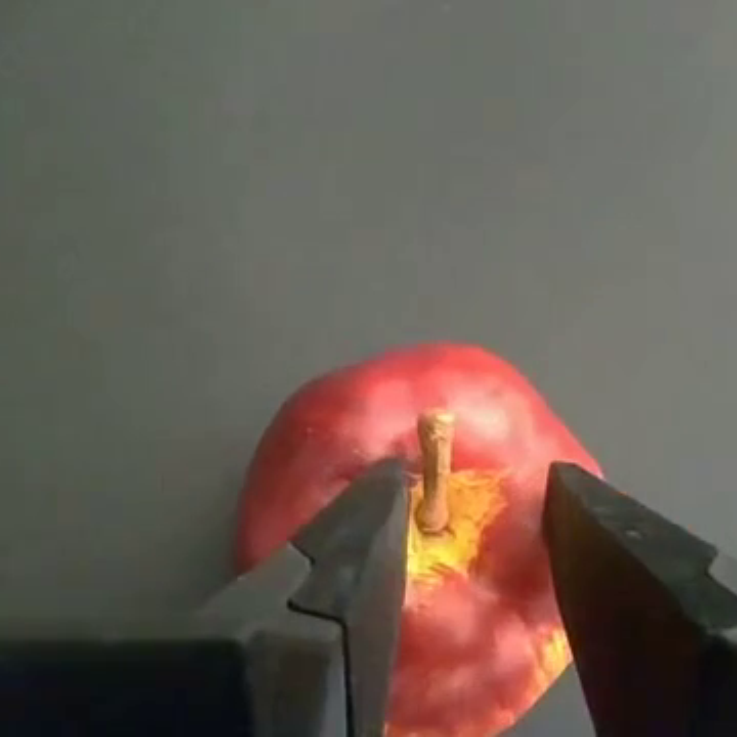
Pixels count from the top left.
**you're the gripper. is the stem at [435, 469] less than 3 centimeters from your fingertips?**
Yes

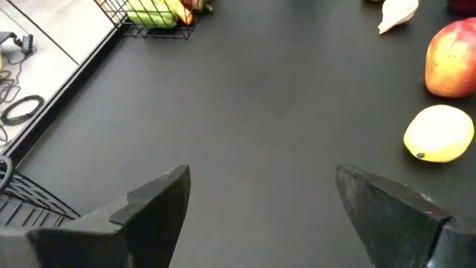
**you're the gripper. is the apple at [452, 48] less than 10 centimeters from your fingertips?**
No

